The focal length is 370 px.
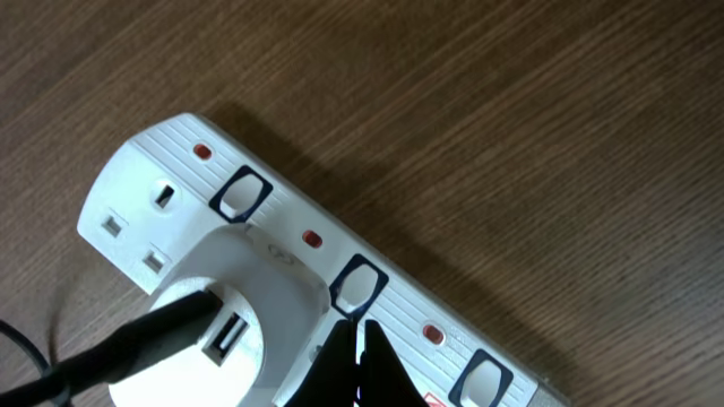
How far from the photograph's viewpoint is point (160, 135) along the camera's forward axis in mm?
142

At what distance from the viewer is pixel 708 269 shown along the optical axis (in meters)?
0.135

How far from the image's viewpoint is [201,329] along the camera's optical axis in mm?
97

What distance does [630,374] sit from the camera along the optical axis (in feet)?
0.456

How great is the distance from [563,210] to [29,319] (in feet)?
0.824

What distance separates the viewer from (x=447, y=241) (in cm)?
14.9

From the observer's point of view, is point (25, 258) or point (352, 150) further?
point (25, 258)

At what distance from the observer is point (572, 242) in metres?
0.142

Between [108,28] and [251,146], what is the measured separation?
0.093 metres

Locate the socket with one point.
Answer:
(171, 159)

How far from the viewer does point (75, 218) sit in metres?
0.175

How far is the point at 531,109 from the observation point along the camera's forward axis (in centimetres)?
14.4

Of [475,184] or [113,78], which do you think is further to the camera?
[113,78]

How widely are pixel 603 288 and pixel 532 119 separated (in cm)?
7.1

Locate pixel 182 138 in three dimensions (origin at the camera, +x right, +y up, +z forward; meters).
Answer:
(-0.068, 0.025, 0.142)

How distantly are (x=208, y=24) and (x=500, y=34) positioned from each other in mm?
126

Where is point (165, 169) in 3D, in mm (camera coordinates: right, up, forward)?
(-73, 13, 139)
